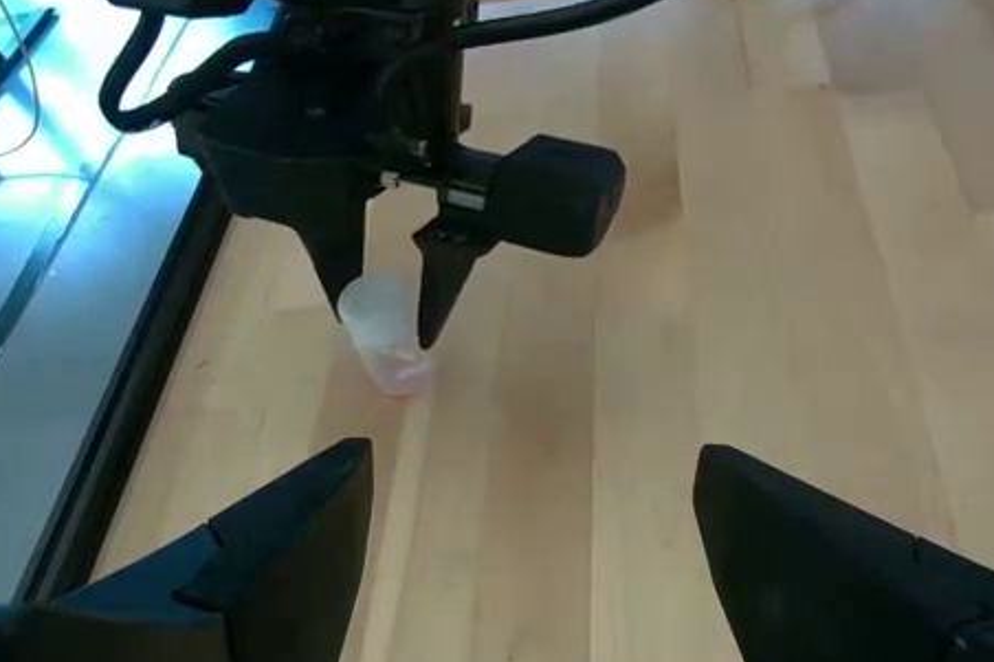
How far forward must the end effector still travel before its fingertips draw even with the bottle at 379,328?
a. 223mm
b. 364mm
a
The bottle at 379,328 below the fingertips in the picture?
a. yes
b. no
b
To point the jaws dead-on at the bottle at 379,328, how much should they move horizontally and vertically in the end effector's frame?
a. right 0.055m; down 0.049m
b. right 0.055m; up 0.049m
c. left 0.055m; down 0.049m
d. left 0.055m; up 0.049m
c
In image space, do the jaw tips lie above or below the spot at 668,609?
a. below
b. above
b
